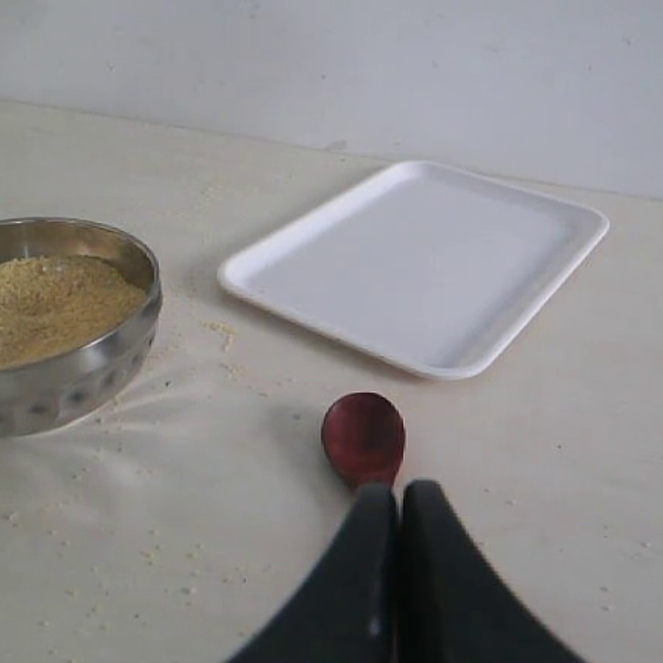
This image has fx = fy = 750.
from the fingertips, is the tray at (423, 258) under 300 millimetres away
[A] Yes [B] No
[B]
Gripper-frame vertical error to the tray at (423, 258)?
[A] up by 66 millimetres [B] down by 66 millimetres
[B]
